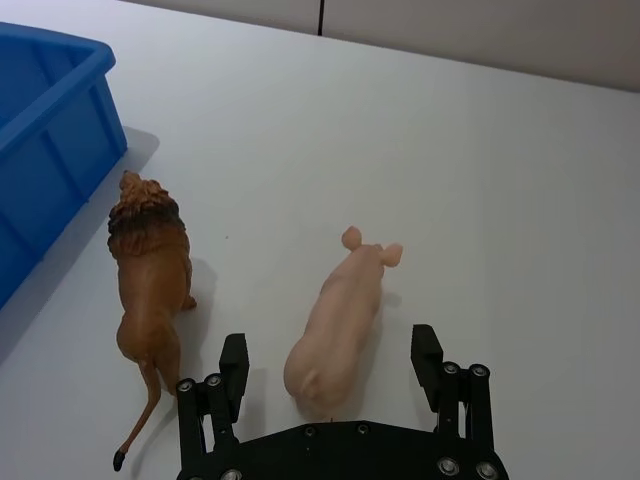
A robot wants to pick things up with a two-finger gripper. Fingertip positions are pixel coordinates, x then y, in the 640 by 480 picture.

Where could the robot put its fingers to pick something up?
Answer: [[297, 304], [389, 342]]

